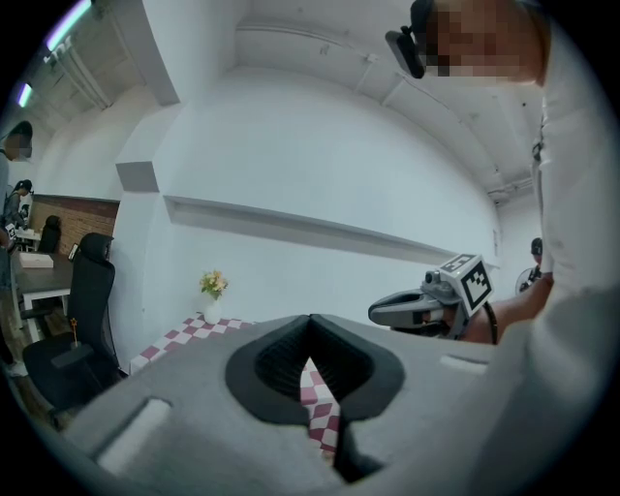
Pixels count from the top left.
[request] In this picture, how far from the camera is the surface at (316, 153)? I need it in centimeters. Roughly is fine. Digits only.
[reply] 92
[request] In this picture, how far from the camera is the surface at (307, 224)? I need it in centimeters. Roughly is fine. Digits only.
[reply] 103
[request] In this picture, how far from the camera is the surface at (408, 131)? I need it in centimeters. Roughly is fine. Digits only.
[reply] 121
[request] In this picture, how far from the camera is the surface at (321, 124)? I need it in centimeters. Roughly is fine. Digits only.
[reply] 95
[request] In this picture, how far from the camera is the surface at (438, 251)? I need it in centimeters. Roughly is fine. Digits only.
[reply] 128
